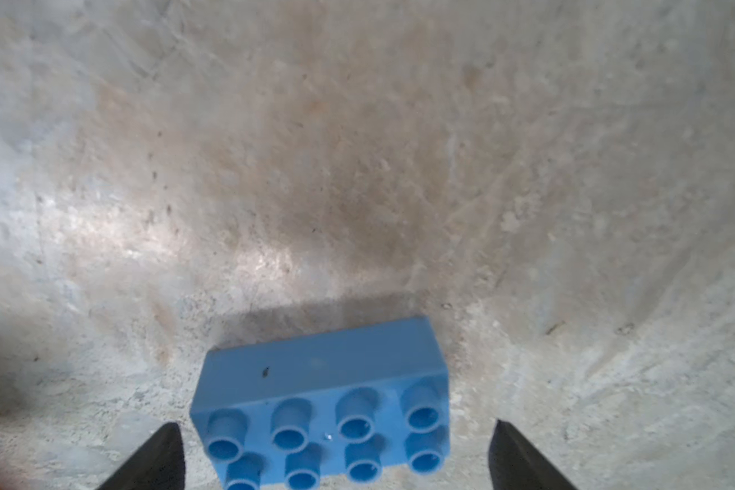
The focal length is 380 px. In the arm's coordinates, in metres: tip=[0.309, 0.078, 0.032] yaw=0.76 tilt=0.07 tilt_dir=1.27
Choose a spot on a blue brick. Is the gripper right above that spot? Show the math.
Blue brick: pixel (308, 408)
Where the gripper would land: (332, 435)
Offset right in the image ≈ -0.007 m
Offset up in the image ≈ 0.009 m
Image right, in the arm's axes = (cos(yaw), sin(yaw)) = (cos(0.76), sin(0.76)) = (0.725, 0.689)
Image up, in the arm's axes = (-sin(yaw), cos(yaw)) = (-0.689, 0.725)
Move = offset right × image right + offset up × image up = -0.007 × (0.725, 0.689) + 0.009 × (-0.689, 0.725) = (-0.011, 0.002) m
New position = tip + move = (0.309, 0.078) + (-0.011, 0.002) = (0.298, 0.080) m
Distance to move = √((-0.011)² + 0.002²) = 0.011 m
Lined up (within 0.02 m)? 0.011 < 0.02, so yes
